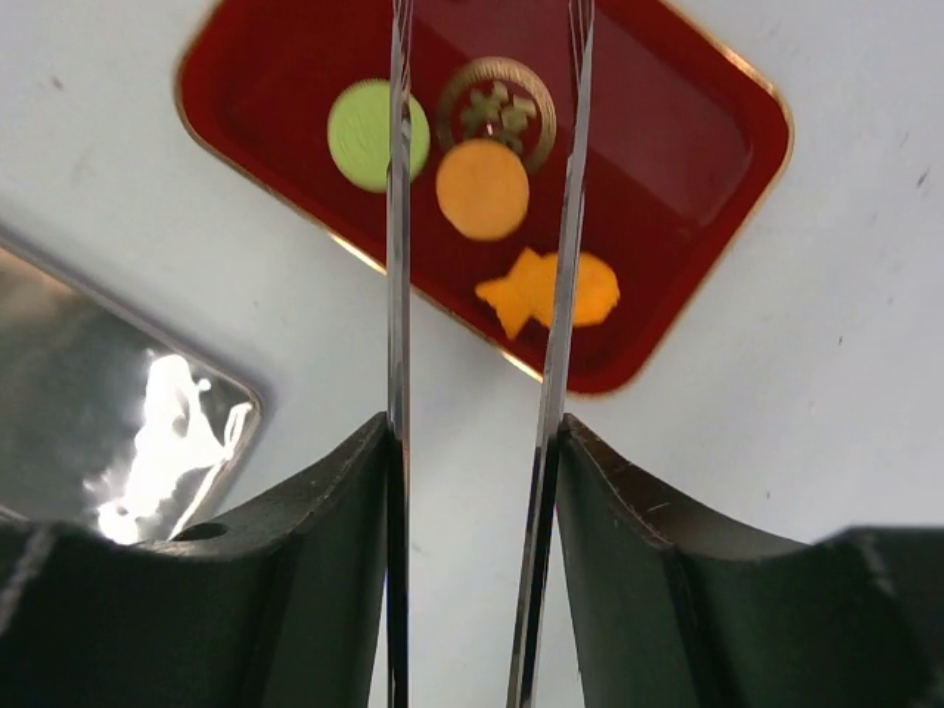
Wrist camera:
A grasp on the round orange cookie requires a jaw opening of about 4 cm.
